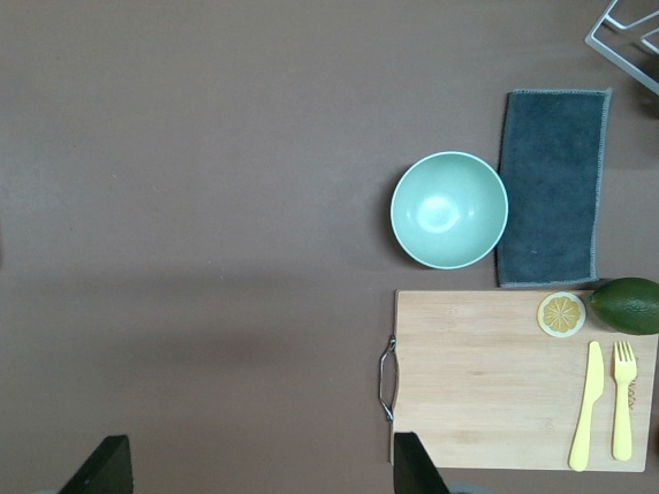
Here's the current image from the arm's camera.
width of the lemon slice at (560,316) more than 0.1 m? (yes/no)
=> no
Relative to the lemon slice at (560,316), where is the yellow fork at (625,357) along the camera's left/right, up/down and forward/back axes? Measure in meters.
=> 0.083 m right, 0.053 m down, 0.002 m forward
